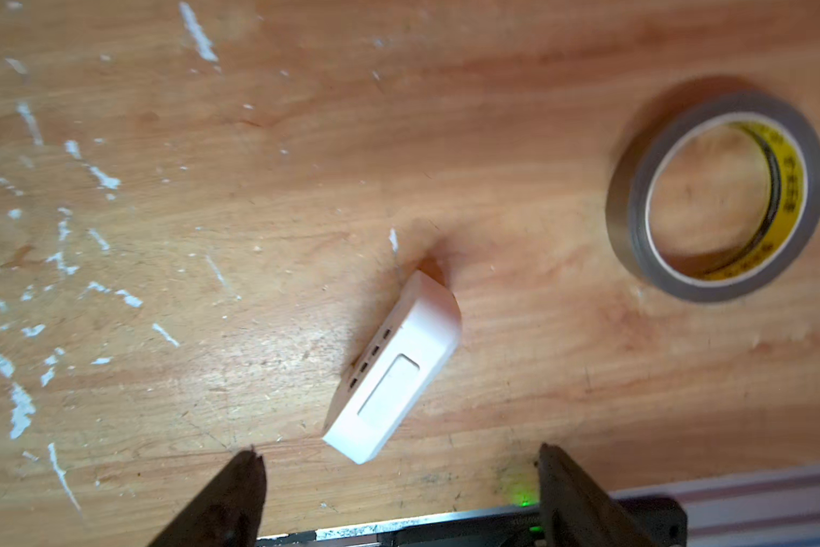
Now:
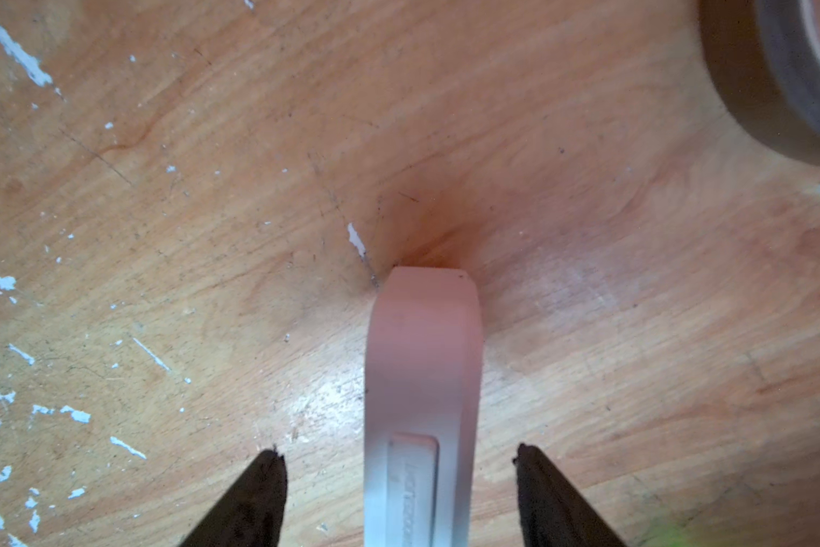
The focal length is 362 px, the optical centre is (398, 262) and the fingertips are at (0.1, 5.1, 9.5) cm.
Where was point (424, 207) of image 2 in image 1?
[441, 234]
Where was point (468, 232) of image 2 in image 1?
[461, 257]
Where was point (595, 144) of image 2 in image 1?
[543, 231]
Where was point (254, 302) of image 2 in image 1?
[310, 257]
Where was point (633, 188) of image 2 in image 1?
[555, 262]
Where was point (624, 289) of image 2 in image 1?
[535, 316]
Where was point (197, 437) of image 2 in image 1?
[229, 340]
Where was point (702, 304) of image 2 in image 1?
[572, 335]
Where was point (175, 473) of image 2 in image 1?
[199, 363]
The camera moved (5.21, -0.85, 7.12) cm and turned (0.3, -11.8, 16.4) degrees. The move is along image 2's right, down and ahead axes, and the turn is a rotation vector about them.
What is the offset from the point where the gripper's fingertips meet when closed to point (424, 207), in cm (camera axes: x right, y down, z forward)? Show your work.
Match in image 1: (441, 234)
Lens distortion: small
Corrected for the turn = (441, 234) rotated by (-0.3, 11.8, -16.4) degrees = (508, 212)
Shift in x = 508 - 424 = 84 px
Pixels from centre = 508 - 398 = 110 px
Depth = (focal length · move right - pixels from centre · move ahead) / shift = (362 · 5.21 - 110 · 7.12) / 84 = (1886.02 - 783.2) / 84 = 1102.82 / 84 = 13.1 cm
Right of the camera = (x - centre x) · depth / focal length = (424 - 398) · 13.1 / 362 = 0.9 cm
Down from the camera = (y - centre y) · depth / focal length = (207 - 262) · 13.1 / 362 = -2.0 cm
Offset = (right, down, depth) - fingertips = (0.9, -2.0, 13.1) - (0.1, 5.1, 9.5) = (0.8, -7.1, 3.6) cm
Between the fingers? no
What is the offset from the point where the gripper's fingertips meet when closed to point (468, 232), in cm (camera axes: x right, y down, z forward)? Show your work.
Match in image 1: (461, 257)
Lens distortion: small
Corrected for the turn = (461, 257) rotated by (-0.3, 11.8, -16.4) degrees = (537, 229)
Shift in x = 537 - 468 = 69 px
Pixels from centre = 537 - 398 = 139 px
Depth = (focal length · move right - pixels from centre · move ahead) / shift = (362 · 5.21 - 139 · 7.12) / 69 = (1886.02 - 989.68) / 69 = 896.34 / 69 = 13.0 cm
Right of the camera = (x - centre x) · depth / focal length = (468 - 398) · 13.0 / 362 = 2.5 cm
Down from the camera = (y - centre y) · depth / focal length = (232 - 262) · 13.0 / 362 = -1.1 cm
Offset = (right, down, depth) - fingertips = (2.5, -1.1, 13.0) - (0.1, 5.1, 9.5) = (2.4, -6.2, 3.5) cm
Between the fingers? no
